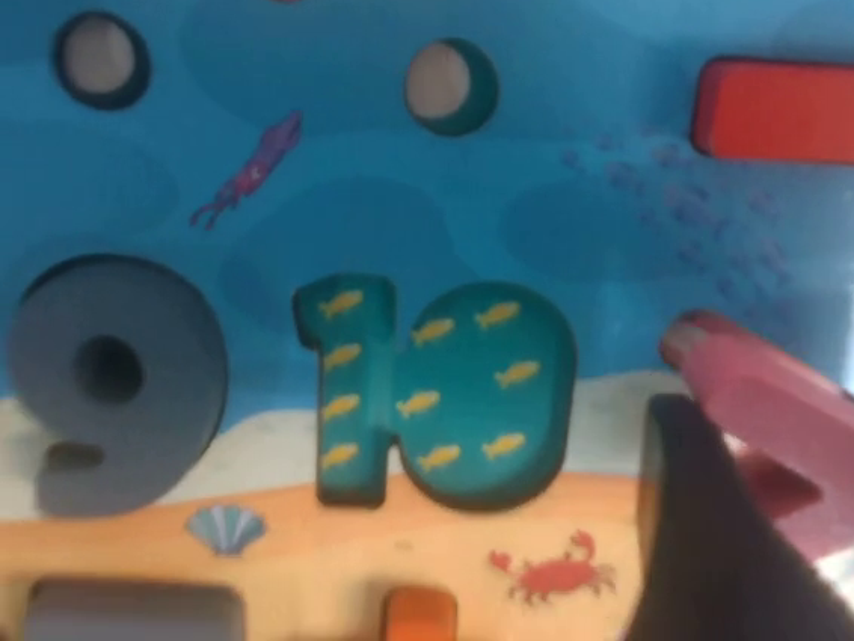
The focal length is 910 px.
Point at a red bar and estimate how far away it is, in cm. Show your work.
Position in the image: (826, 110)
Edges: (826, 163), (830, 63)
Size in the image = sqrt((830 - 826)^2 + (163 - 63)^2) = 100 px
True size: about 1.3 cm
Distance = focal length * true size / size in the image = 910 * 1.3 / 100 = 11.8 cm
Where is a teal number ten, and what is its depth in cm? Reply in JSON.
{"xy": [438, 392], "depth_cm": 14.1}
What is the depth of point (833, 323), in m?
0.135
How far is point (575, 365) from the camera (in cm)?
13.9
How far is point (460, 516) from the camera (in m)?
0.147
